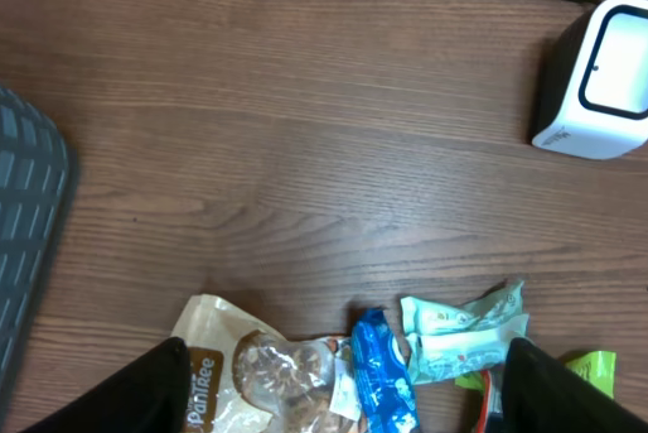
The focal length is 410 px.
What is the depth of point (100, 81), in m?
0.392
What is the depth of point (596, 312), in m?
0.412
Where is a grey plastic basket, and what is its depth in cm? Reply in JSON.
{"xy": [4, 155], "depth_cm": 27.1}
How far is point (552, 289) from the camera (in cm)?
41.0
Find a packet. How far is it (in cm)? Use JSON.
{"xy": [455, 354], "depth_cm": 36.1}
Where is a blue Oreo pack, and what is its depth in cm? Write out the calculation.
Pixel: (380, 367)
Edge pixels: (357, 384), (406, 372)
Apparent size = √((406 - 357)² + (384 - 372)²) = 50 px
True size ≈ 4.4 cm
Distance = focal length · true size / apparent size = 410 · 4.4 / 50 = 36.1 cm
